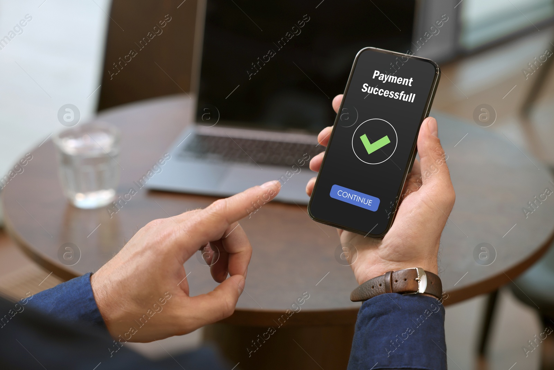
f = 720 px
[INFO] sensor-to-glass of water distance: 0.769 meters.
[INFO] the smartphone z distance from camera: 0.654 meters.
[INFO] the laptop keyboard distance from viewpoint: 0.889 meters.
[INFO] point column 431, row 258 distance from viewpoint: 0.627 meters.
[INFO] distant one of point column 300, row 198, the wristwatch: Point column 300, row 198.
[INFO] point column 362, row 269 camera range: 0.650 meters.
[INFO] depth at point column 150, row 155: 0.890 meters.
[INFO] distance between the laptop keyboard located at column 247, row 149 and the wristwatch located at column 400, row 284: 0.348 meters.
